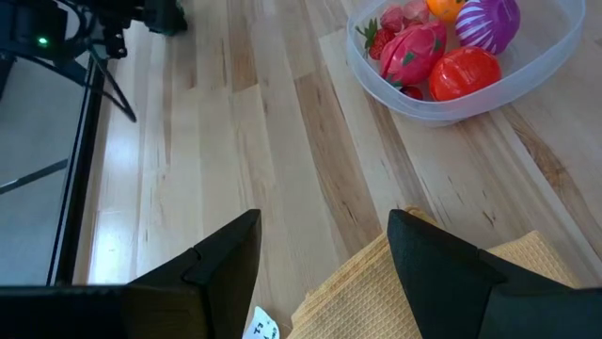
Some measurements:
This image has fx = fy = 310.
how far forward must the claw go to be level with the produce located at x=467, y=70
approximately 17.4 centimetres

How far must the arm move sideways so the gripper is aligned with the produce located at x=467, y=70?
12.8 centimetres to the right

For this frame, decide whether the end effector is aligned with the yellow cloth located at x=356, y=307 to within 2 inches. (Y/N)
N

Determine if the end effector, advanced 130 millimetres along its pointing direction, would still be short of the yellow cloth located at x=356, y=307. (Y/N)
N

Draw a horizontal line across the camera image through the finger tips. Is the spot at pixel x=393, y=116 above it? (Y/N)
Y

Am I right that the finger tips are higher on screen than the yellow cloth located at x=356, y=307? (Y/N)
Y

